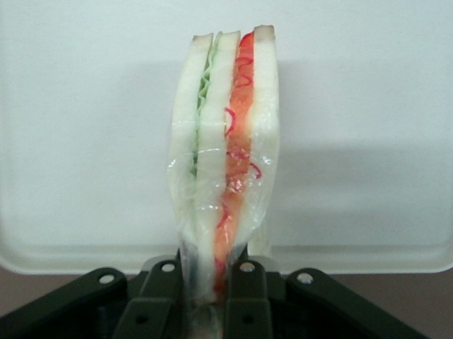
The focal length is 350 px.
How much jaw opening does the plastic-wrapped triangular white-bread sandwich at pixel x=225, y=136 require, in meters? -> Around 0.042 m
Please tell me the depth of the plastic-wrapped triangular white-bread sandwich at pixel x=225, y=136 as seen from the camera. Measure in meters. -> Around 0.136 m
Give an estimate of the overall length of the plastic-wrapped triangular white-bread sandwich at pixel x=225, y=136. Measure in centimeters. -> Around 11.9 cm
